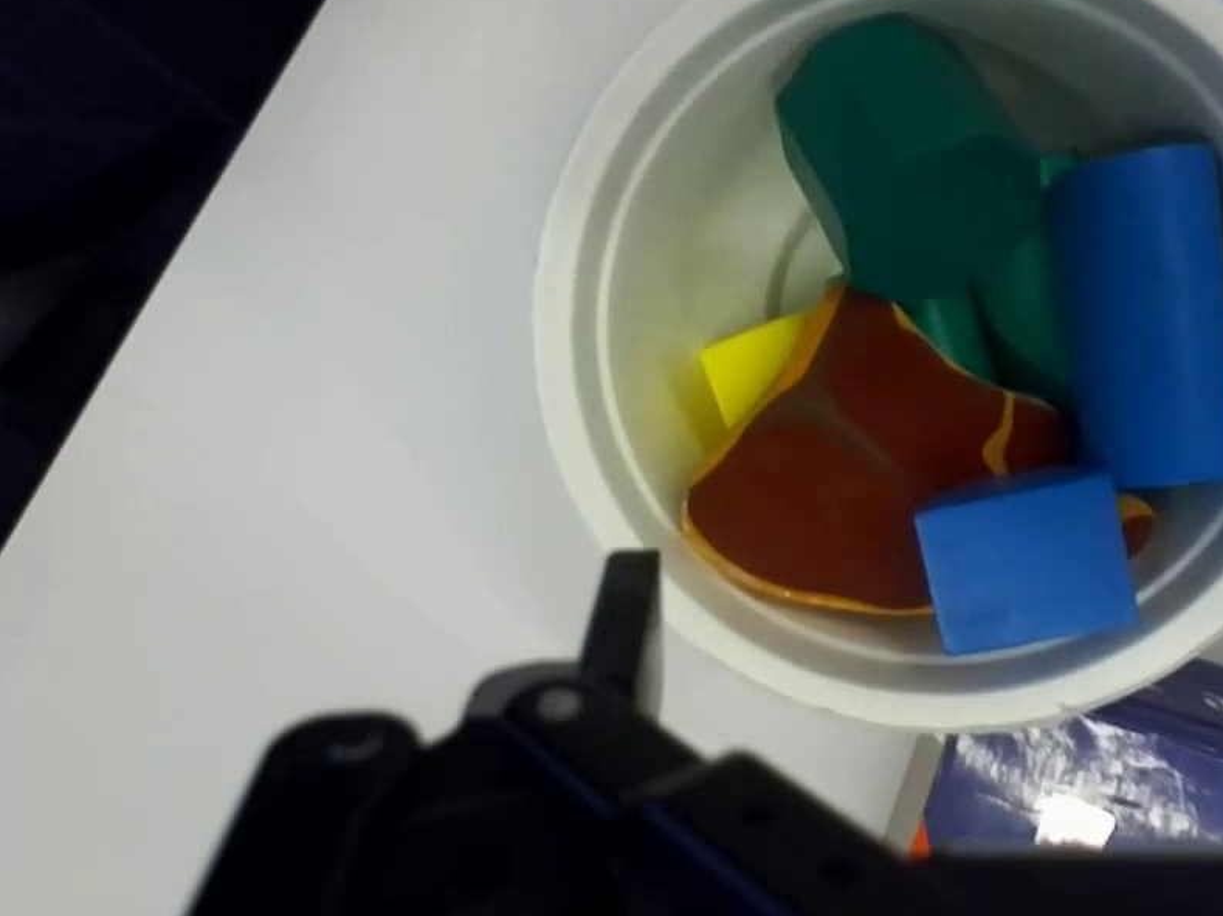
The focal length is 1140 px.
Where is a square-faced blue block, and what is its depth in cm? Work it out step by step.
Position in the image: (1028, 564)
Edge pixels: (925, 576), (1123, 542)
Size in the image = √((1123 − 925)² + (576 − 542)²) = 201 px
Actual size ≈ 3.9 cm
Depth = focal length × actual size ÷ size in the image = 1140 × 3.9 ÷ 201 = 22.1 cm
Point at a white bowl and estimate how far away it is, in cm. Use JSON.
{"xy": [572, 292], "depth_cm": 22.1}
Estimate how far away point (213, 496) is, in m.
0.31
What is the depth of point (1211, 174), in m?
0.21
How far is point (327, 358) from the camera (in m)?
0.30
